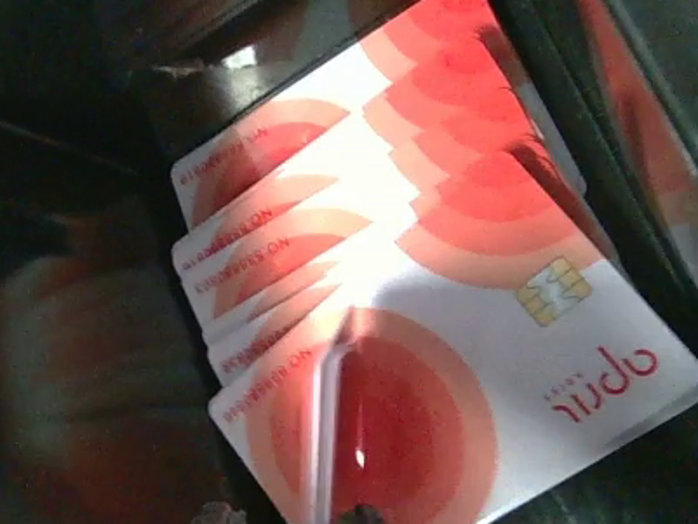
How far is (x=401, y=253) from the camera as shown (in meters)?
0.141

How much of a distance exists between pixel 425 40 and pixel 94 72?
0.224 ft

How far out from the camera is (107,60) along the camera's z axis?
135 mm

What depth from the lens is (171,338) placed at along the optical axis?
151 millimetres

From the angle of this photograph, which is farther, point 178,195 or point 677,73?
point 178,195

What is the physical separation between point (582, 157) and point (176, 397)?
9.7 centimetres

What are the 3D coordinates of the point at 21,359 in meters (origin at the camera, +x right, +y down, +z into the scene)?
(-0.057, 0.017, 0.113)

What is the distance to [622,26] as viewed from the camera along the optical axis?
68 mm

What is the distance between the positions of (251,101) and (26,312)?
73mm

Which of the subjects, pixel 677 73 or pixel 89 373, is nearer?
pixel 677 73

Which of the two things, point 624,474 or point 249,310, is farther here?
point 249,310

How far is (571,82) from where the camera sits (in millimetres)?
138

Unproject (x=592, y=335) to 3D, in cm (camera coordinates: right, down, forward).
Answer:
(4.4, 1.3, 12.6)

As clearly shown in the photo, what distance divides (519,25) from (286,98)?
0.171 ft

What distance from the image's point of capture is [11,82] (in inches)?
4.92

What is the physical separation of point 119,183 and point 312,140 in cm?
4.7

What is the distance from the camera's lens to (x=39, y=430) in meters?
0.110

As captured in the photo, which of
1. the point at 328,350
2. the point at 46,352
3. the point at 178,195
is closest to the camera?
the point at 46,352

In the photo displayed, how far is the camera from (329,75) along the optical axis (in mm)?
154

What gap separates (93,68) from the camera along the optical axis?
0.134 m

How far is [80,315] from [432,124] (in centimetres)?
8.0

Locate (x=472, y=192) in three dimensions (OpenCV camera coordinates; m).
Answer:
(0.024, -0.013, 0.137)

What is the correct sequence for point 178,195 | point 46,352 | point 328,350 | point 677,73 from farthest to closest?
1. point 178,195
2. point 328,350
3. point 46,352
4. point 677,73
